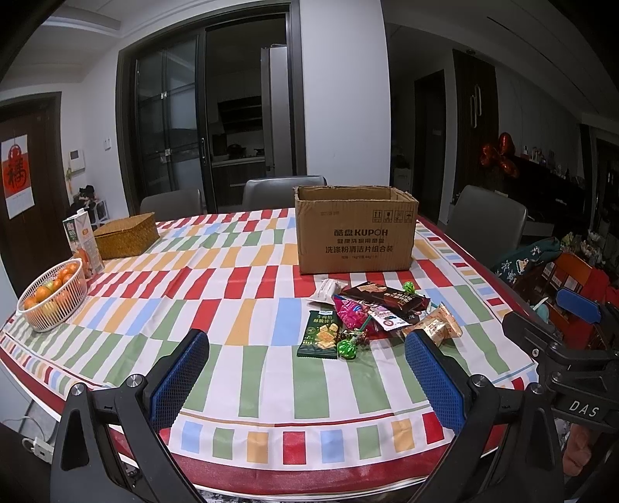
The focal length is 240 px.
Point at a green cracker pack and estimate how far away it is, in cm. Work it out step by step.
Pixel: (323, 324)
Endpoints: (304, 332), (336, 335)
Apparent size = √((336 − 304)² + (335 − 332)²) = 32 px
Real size ≈ 4.6 cm
Depth = focal length × real size ÷ apparent size = 240 × 4.6 ÷ 32 = 34.5 cm
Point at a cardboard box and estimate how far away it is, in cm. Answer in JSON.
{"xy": [340, 222], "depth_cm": 42.7}
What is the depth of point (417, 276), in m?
0.461
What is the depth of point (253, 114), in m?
3.137
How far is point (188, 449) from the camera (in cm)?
17.4
